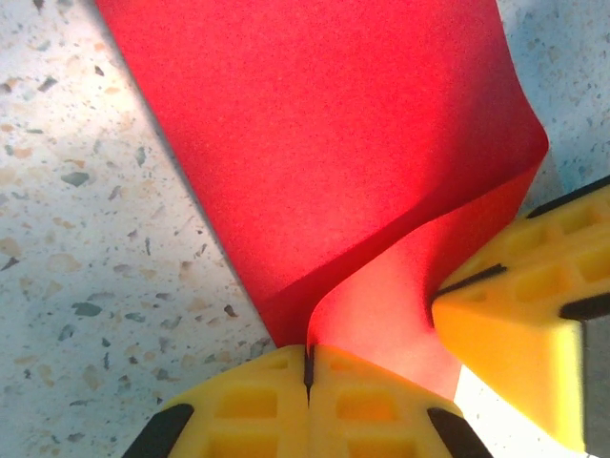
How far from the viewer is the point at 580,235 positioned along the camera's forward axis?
8.6 cm

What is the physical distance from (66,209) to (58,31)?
3.3cm

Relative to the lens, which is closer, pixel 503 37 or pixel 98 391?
pixel 98 391

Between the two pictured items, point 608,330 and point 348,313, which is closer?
point 608,330

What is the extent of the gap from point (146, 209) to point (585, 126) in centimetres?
13.6

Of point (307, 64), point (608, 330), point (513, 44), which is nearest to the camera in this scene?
point (608, 330)

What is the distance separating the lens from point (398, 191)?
0.098 metres

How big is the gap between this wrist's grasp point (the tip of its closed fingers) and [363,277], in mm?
26

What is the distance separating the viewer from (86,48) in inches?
2.75

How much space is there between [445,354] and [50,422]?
0.324ft

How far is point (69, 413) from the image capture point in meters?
0.077

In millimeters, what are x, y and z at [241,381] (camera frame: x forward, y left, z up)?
(70, 12, -29)

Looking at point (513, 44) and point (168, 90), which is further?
point (513, 44)

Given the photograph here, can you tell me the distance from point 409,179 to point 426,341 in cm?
4.6

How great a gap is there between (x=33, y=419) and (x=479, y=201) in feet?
0.387

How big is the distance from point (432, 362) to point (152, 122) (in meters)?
0.096

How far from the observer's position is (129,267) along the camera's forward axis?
7.7 cm

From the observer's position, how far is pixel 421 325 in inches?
4.06

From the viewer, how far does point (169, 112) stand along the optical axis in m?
0.076

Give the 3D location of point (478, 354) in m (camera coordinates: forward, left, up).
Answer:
(0.091, -0.043, -0.031)

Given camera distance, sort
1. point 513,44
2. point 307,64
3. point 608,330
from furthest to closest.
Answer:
point 513,44, point 307,64, point 608,330

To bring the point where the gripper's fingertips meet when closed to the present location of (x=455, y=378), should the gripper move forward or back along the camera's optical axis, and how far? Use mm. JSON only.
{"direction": "forward", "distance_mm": 18}

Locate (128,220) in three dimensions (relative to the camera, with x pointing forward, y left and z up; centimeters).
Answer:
(7.6, 3.6, 0.2)

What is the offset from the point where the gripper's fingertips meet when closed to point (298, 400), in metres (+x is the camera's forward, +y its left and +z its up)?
(-0.029, 0.002, 0.005)

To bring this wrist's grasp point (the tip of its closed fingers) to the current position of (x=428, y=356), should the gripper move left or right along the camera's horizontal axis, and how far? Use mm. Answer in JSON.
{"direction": "right", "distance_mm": 34}

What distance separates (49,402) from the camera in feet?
0.246

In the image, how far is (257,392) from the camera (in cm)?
6.9
